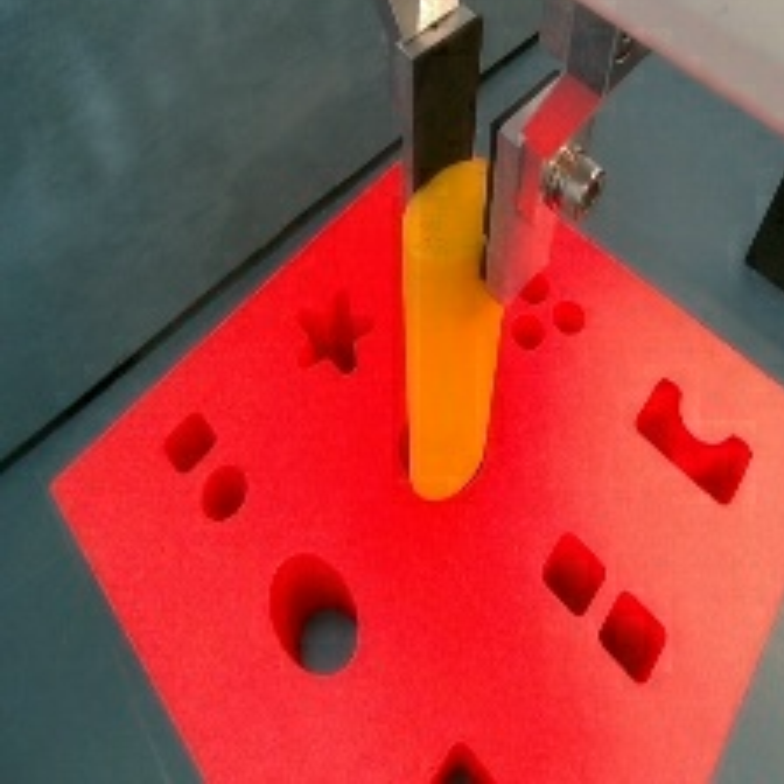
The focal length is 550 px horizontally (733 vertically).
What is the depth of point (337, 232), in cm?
27.9
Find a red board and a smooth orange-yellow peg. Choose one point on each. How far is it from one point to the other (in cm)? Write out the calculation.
Red board: pixel (603, 603), depth ≈ 19.3 cm
Smooth orange-yellow peg: pixel (453, 323), depth ≈ 15.5 cm
Gap across the image ≈ 9.1 cm
Depth gap = 19.3 − 15.5 = 3.8 cm
Total distance = √(gap across the image² + depth gap²) = √(9.1² + 3.8²) = 9.9 cm
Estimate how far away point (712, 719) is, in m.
0.18
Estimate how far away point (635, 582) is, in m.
0.20
